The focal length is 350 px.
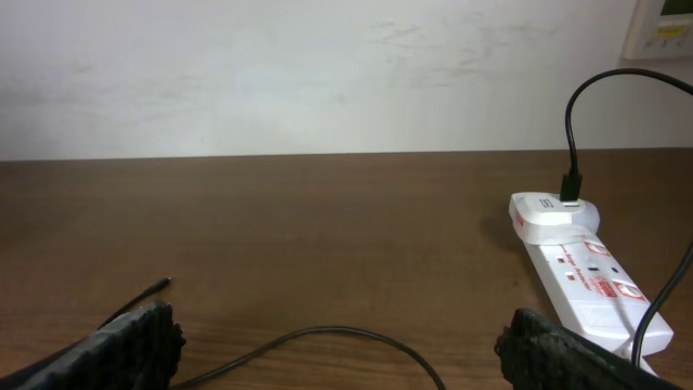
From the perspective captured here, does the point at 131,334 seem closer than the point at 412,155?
Yes

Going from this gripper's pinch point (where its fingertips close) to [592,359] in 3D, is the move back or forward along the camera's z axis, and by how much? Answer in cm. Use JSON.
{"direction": "back", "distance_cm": 3.1}

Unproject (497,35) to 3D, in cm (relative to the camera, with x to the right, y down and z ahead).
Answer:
(22.8, -23.5, 51.6)

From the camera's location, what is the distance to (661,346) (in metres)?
0.25

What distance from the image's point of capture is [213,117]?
63.2 centimetres

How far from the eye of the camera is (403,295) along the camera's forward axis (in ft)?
1.09

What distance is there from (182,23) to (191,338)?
1.604 feet

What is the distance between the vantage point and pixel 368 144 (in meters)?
0.62

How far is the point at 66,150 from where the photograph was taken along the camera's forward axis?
2.299ft

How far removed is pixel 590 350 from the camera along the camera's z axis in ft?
0.22

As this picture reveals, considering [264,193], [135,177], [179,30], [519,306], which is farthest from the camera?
[135,177]

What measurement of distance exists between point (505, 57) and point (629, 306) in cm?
39.4

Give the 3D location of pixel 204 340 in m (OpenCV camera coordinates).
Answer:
(-0.120, 0.126, 0.301)

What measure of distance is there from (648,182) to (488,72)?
0.27 meters

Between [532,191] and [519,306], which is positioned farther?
[532,191]

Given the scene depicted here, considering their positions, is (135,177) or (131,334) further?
(135,177)

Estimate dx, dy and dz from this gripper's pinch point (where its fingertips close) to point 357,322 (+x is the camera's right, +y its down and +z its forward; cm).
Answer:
(1.3, 7.8, 21.3)

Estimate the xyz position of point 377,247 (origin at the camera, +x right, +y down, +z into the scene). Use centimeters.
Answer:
(3.8, 6.1, 39.8)

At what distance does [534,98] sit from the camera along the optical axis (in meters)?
0.56

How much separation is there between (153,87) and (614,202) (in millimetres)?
731

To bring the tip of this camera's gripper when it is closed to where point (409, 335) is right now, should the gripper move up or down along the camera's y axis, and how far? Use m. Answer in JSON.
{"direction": "down", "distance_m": 0.083}

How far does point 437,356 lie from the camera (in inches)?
10.77

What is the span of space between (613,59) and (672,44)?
6.6 cm

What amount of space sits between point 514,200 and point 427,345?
0.613 feet

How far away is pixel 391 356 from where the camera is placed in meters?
0.28

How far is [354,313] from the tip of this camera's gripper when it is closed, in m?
0.23

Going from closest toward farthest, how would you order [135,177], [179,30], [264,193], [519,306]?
1. [519,306]
2. [264,193]
3. [179,30]
4. [135,177]
